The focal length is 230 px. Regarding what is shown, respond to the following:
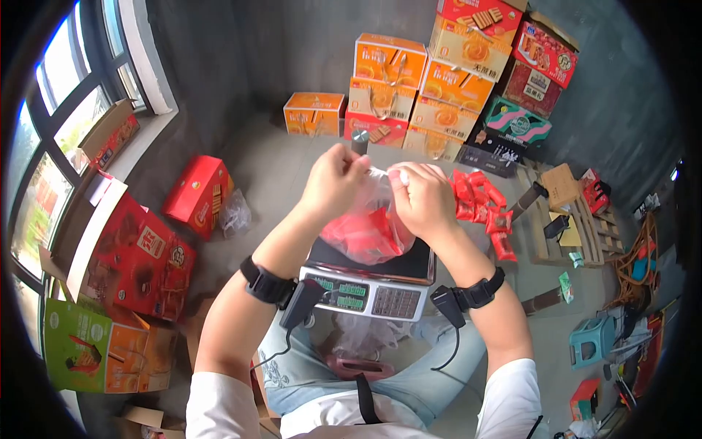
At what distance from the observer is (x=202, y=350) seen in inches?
8.22

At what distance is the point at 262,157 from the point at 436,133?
1200 millimetres

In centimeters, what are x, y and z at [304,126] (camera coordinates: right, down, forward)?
(-32.5, -62.9, 150.1)

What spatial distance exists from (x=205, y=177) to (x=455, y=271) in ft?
3.95

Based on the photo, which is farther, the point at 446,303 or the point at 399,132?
the point at 399,132

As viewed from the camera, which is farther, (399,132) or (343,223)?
(399,132)

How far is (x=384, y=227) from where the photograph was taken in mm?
349

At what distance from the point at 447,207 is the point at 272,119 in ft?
5.47

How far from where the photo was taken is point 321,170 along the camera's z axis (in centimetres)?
27.4

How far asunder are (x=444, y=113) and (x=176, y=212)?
161.6cm

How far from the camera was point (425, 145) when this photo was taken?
1.44 metres

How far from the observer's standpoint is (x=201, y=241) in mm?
1040

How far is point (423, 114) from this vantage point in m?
1.25

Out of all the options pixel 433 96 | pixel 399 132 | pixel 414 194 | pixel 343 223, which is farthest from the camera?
pixel 399 132

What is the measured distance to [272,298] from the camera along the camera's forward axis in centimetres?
23.4

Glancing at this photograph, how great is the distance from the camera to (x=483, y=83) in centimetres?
91.5

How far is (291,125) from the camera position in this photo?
150.4 centimetres

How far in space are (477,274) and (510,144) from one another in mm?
1489

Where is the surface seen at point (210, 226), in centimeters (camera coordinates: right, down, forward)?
(-78.8, 7.3, 110.2)

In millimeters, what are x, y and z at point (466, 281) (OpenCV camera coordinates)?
(158, 92, 266)

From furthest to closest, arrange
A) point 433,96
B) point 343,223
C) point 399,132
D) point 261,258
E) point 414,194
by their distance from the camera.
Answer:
point 399,132
point 433,96
point 343,223
point 414,194
point 261,258

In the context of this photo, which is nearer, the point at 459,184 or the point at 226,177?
the point at 459,184

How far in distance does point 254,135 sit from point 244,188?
0.48 m
